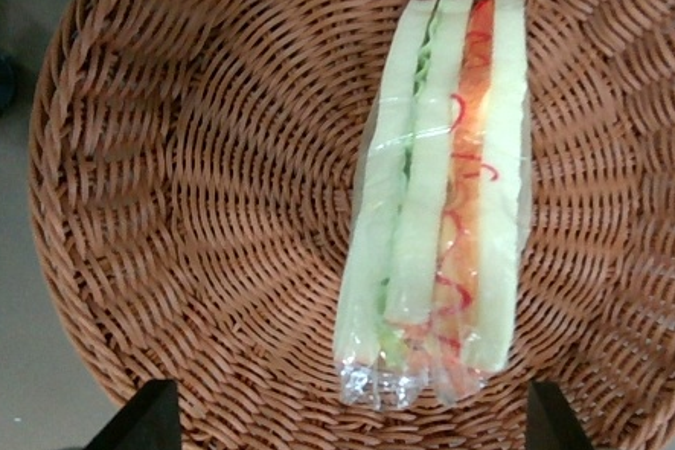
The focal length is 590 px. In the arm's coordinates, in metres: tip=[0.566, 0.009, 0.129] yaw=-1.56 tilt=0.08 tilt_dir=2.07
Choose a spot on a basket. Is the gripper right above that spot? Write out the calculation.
Basket: at (185, 208)
Where the gripper would land: (357, 389)
Gap right in the picture ≈ -0.097 m
Gap up in the picture ≈ 0.025 m
Picture right, in the arm's axes = (cos(yaw), sin(yaw)) = (cos(-1.56), sin(-1.56)) = (0.011, -1.000)
Picture up, in the arm's axes = (-sin(yaw), cos(yaw)) = (1.000, 0.011)
Move = gap right * picture right + gap up * picture up = -0.097 * (0.011, -1.000) + 0.025 * (1.000, 0.011) = (0.024, 0.097) m
New position = tip + move = (0.566, 0.009) + (0.024, 0.097) = (0.590, 0.106) m
Distance to move = sqrt(0.024^2 + 0.097^2) = 0.100 m
Lined up (within 0.02 m)? 0.100 >= 0.02, so no
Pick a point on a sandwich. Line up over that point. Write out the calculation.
Sandwich: at (442, 208)
Where the gripper would land: (357, 389)
Gap right in the picture ≈ 0.022 m
Gap up in the picture ≈ 0.046 m
Picture right, in the arm's axes = (cos(yaw), sin(yaw)) = (cos(-1.56), sin(-1.56)) = (0.011, -1.000)
Picture up, in the arm's axes = (-sin(yaw), cos(yaw)) = (1.000, 0.011)
Move = gap right * picture right + gap up * picture up = 0.022 * (0.011, -1.000) + 0.046 * (1.000, 0.011) = (0.046, -0.021) m
New position = tip + move = (0.566, 0.009) + (0.046, -0.021) = (0.612, -0.012) m
Distance to move = sqrt(0.046^2 + (-0.021)^2) = 0.051 m
Lined up already (within 0.02 m)? 0.051 >= 0.02, so no
